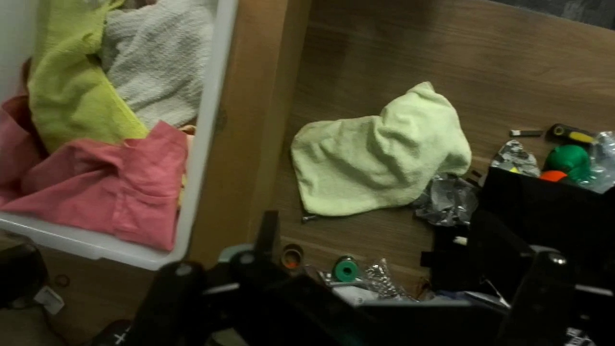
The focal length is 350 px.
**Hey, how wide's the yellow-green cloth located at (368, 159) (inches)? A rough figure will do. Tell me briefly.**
Close to 8 inches.

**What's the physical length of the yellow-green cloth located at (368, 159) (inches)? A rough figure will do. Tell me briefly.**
Probably 13 inches.

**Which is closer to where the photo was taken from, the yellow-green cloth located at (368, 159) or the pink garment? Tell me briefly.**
Going with the pink garment.

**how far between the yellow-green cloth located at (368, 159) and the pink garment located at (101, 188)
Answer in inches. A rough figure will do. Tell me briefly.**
Around 18 inches, point to point.

